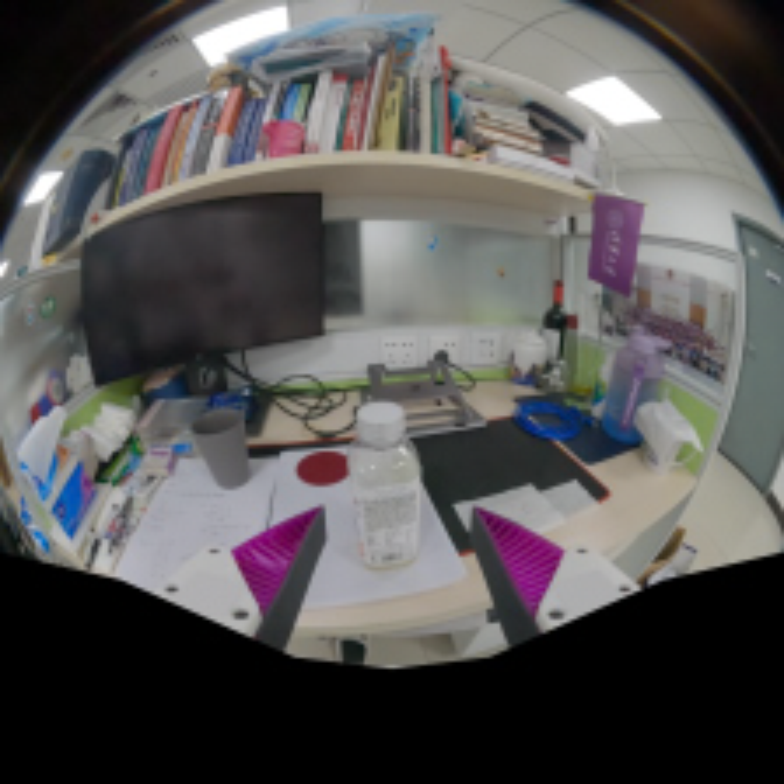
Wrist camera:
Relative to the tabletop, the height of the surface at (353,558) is zero centimetres.
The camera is thirty centimetres above the tabletop.
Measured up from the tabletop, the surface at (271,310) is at twenty-three centimetres.
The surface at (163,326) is twenty-four centimetres above the tabletop.
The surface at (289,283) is twenty-eight centimetres above the tabletop.
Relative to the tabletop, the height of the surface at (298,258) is thirty-three centimetres.
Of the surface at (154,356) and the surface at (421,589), the surface at (154,356) is higher.
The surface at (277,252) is thirty-four centimetres above the tabletop.
